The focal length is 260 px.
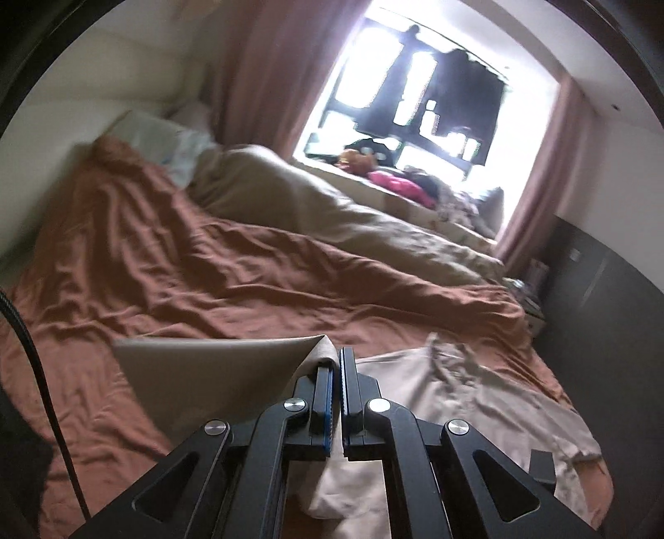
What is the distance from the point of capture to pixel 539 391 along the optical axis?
58.5 centimetres

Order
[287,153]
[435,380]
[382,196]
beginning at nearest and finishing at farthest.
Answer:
[435,380] → [287,153] → [382,196]

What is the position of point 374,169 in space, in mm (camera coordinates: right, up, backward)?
(305, 846, -1678)

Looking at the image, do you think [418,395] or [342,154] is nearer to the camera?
[418,395]

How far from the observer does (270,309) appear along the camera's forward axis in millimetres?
535

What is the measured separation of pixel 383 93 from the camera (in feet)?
4.569

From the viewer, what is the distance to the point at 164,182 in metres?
0.525

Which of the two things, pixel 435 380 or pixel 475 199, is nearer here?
pixel 435 380

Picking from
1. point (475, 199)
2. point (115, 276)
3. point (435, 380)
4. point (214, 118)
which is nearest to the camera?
point (115, 276)

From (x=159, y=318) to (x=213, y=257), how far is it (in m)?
0.199

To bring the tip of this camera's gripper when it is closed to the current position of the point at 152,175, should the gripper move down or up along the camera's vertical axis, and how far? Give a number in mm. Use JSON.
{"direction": "up", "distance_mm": 326}

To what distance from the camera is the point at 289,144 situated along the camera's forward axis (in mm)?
1177

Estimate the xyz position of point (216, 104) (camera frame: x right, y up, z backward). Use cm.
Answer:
(-57.3, 90.7, -92.6)

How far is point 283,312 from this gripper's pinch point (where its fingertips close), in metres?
0.424

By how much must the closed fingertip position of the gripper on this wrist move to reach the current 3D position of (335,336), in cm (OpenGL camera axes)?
(0.7, -7.0, -41.1)

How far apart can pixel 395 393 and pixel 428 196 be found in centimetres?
150.7

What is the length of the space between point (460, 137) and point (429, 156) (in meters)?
0.395

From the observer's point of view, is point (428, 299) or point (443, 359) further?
point (428, 299)

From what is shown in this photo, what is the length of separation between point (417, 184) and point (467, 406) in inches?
59.58

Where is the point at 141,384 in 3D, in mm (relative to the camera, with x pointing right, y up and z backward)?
(-126, -64, -125)

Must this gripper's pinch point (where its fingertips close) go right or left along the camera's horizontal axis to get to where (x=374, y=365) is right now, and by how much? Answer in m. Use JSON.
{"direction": "right", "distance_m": 0.085}

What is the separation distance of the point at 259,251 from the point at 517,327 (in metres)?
0.930

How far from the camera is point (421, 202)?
5.099 ft

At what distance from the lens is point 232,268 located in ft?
1.818

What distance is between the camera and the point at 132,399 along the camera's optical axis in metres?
0.244

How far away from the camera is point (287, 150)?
1.184 m

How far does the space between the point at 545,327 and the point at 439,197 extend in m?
1.248
